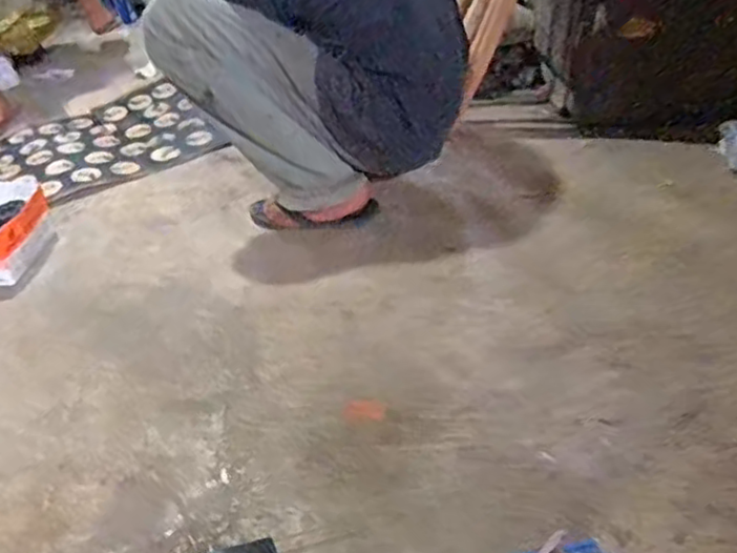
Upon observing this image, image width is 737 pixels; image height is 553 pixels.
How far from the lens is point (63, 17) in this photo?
2403 mm

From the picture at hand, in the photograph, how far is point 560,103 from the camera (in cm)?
171.3

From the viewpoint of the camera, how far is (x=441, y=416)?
3.102ft

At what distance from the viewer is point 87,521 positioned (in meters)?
0.839

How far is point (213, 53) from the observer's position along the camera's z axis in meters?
1.180

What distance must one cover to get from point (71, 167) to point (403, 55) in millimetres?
858

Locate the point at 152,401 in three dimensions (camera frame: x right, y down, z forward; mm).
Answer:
(-319, 184, 1015)

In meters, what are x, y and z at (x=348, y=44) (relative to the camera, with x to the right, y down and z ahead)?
(-0.039, -0.420, 1.316)

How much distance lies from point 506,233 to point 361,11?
0.479 metres

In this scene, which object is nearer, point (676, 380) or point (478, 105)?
point (676, 380)

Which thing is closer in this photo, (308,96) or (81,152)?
(308,96)

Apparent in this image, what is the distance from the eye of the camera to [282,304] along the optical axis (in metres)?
1.165

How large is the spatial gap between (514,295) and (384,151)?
40.7 cm

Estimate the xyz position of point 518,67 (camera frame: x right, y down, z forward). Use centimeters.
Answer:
(38.8, -54.1, 190.2)

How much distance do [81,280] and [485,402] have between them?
0.789 m

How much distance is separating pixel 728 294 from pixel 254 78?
828 millimetres

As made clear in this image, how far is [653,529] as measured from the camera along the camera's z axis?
2.610ft

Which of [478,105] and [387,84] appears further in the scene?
[478,105]

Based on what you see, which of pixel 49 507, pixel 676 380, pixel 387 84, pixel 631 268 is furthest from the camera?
pixel 387 84

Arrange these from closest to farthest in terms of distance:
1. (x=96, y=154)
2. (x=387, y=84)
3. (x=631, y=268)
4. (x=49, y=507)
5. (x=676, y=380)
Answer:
(x=49, y=507) < (x=676, y=380) < (x=631, y=268) < (x=387, y=84) < (x=96, y=154)

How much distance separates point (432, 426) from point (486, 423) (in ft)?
0.236

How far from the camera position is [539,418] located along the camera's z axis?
93.5cm

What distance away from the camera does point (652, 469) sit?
0.869m
